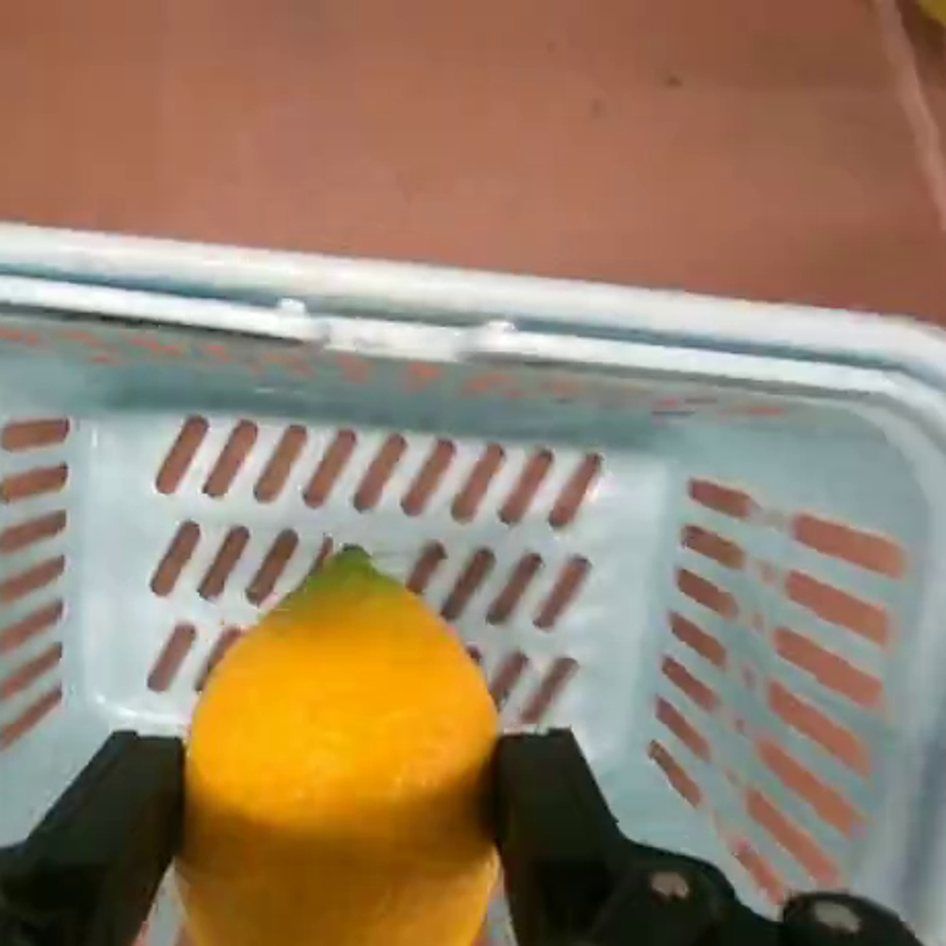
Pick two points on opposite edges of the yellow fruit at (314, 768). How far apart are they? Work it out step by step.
Actual size ≈ 4.9 cm
Endpoints: (188, 768), (486, 768)
Size in pixels = 486 - 188 = 298 px
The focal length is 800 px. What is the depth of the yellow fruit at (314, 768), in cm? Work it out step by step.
Distance = focal length * actual size / size in pixels = 800 * 4.9 / 298 = 13.2 cm
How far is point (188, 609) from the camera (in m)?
0.361
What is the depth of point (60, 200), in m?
0.333
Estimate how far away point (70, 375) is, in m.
0.311
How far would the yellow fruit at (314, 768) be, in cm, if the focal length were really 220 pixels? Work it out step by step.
Distance = focal length * actual size / size in pixels = 220 * 4.9 / 298 = 3.6 cm
